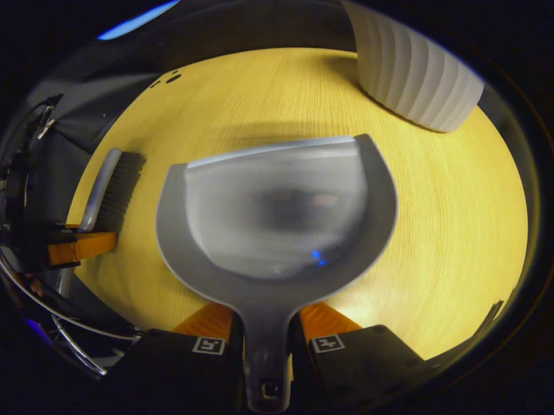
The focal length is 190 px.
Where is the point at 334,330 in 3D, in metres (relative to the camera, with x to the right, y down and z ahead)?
(0.034, 0.077, 0.077)

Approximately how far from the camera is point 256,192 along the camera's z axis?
0.174 meters

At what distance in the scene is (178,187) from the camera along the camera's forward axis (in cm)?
16.8

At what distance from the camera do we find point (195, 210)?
0.568 ft

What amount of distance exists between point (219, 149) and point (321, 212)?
5.90 inches

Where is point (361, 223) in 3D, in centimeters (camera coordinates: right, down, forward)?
(7.5, 1.5, 15.1)

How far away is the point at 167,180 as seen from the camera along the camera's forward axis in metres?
0.158

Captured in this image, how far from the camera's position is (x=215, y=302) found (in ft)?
0.352

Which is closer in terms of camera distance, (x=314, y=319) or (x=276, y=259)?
(x=314, y=319)

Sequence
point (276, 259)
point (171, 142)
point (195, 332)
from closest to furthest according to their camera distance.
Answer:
1. point (195, 332)
2. point (276, 259)
3. point (171, 142)

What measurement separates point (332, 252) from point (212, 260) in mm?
109

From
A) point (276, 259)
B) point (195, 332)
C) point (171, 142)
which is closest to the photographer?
point (195, 332)

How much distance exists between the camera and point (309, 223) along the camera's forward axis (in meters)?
0.162

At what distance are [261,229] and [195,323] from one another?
106mm

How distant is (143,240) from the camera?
0.615 ft

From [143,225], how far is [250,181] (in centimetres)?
15.7

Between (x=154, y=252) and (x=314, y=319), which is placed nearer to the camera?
(x=314, y=319)

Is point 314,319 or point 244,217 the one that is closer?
point 314,319

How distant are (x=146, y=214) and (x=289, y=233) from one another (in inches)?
7.31

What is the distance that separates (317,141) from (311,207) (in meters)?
0.073

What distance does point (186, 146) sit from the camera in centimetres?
22.2

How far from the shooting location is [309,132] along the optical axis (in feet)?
0.667

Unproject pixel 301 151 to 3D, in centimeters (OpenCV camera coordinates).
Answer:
(2.4, -6.1, 17.0)
